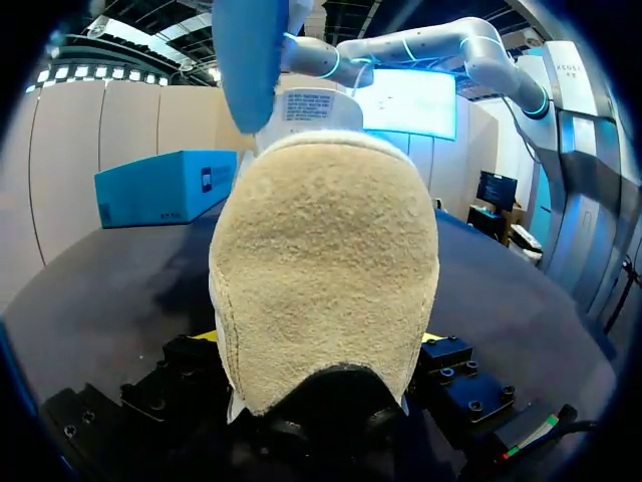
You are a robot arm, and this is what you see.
depth at the surface at (153, 277) (m): 0.18
the surface at (396, 85) ↔ the surface at (411, 78) distance (m): 0.17
the surface at (224, 189) depth value (m): 0.54
the surface at (295, 85)–the surface at (464, 150) distance (m): 2.07
